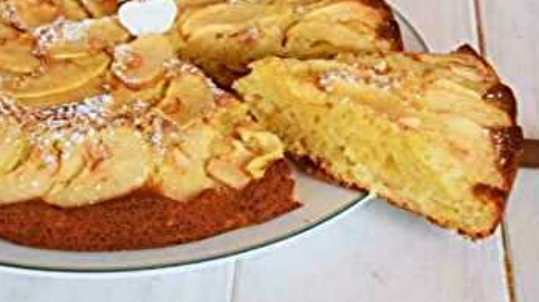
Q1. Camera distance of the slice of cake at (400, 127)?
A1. 72.2 cm.

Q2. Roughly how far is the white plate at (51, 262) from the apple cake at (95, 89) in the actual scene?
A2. 9.1 cm.

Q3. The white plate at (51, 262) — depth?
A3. 70.0 cm.

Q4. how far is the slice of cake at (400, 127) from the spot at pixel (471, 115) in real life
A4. 3.5 cm.

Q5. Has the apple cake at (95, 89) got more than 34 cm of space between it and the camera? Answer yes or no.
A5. Yes.

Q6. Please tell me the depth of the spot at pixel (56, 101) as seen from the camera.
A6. 74.9 cm.

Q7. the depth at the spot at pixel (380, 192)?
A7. 74.2 cm.

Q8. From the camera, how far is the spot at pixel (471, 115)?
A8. 73.6 cm.

